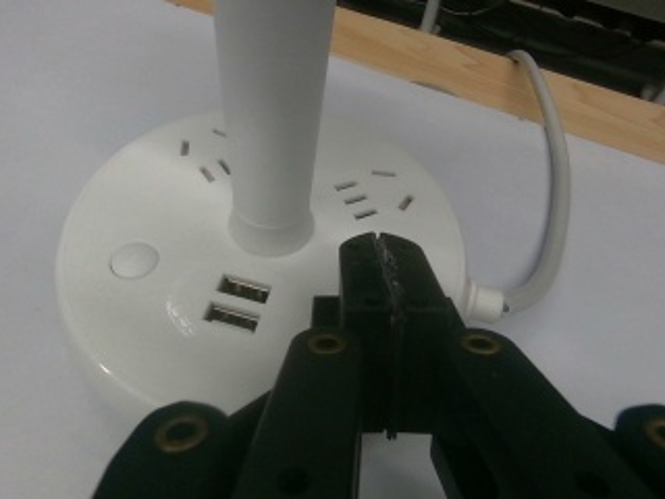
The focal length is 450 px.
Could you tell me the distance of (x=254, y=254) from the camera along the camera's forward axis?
124mm

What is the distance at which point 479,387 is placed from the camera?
2.48 inches

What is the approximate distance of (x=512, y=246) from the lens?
0.176 m

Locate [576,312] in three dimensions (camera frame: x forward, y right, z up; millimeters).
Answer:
(161, 88, -23)

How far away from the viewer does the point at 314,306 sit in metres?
0.103

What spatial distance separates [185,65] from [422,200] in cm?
15.0

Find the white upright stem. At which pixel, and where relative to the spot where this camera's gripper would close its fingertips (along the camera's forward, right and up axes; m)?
(271, 125), offset (-0.018, -0.022, 0.032)

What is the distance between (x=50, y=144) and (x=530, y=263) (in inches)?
7.71

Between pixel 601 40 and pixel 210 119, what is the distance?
213.0cm

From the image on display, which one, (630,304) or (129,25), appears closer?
(630,304)

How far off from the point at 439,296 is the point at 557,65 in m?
1.878

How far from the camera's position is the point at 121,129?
0.191 meters

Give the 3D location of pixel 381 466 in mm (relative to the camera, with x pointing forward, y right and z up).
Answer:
(122, 13, -59)

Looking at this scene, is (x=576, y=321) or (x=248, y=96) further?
(x=576, y=321)

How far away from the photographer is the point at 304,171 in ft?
0.356

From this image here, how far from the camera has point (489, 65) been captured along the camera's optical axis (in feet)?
0.970

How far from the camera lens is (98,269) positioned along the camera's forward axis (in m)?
0.116

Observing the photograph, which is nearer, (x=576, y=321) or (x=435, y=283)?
(x=435, y=283)

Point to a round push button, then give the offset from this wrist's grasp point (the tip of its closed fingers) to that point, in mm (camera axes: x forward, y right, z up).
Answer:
(134, 260), offset (7, -61, 3)
